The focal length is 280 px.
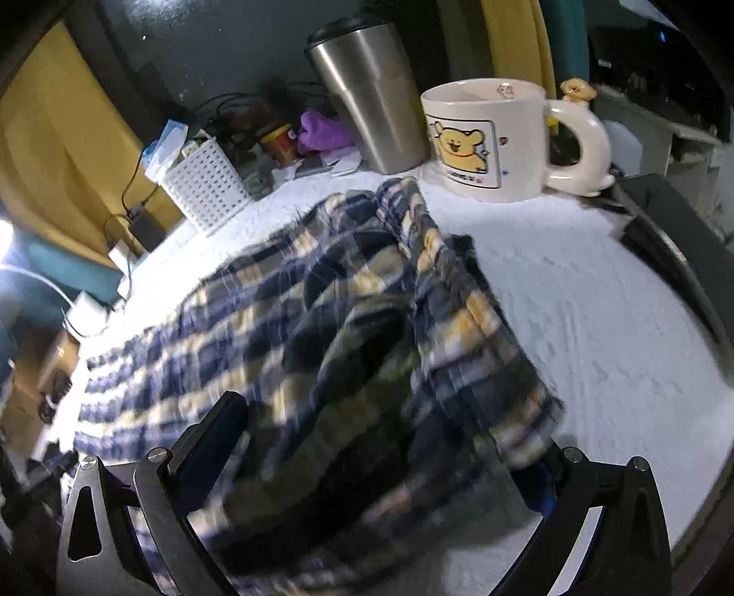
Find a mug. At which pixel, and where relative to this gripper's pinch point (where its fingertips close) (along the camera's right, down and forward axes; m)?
(486,142), offset (0.078, -0.147, 0.018)

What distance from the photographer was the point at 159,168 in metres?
0.265

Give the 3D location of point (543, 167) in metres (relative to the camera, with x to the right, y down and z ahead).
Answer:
(0.131, -0.107, 0.156)

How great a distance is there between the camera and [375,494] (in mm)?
94

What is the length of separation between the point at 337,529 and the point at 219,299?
0.169 m

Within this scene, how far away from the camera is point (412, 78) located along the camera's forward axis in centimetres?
18.8

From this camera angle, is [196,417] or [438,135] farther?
[438,135]

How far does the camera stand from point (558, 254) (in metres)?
0.139

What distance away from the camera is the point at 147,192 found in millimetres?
326

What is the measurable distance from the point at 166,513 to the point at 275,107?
54.1 cm

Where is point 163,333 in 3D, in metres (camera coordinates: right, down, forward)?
(-0.178, 0.018, 0.202)

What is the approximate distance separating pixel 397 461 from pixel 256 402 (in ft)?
0.255

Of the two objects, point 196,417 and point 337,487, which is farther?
point 196,417

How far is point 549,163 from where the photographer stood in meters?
0.157

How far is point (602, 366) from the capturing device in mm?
96

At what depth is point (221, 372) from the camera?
0.516 ft

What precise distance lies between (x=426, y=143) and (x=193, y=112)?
403mm

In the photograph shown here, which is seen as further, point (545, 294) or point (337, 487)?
point (545, 294)
